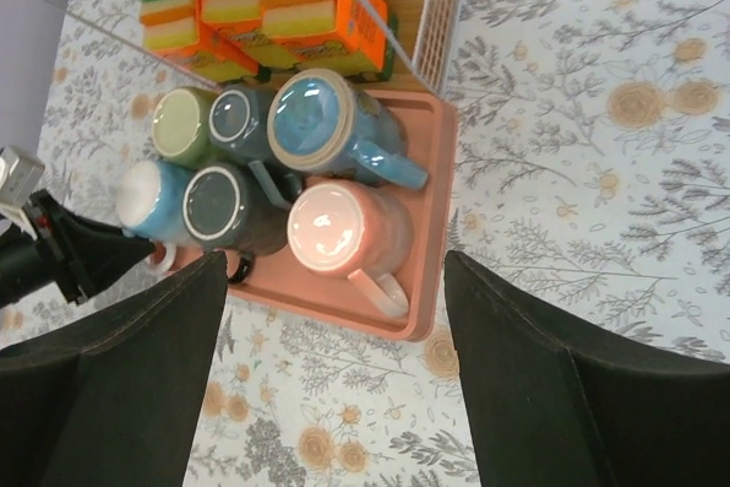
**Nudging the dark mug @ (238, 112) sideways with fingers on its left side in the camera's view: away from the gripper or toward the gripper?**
toward the gripper

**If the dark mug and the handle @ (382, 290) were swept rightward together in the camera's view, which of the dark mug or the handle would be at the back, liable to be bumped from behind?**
the dark mug

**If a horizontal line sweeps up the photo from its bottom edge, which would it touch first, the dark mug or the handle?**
the handle

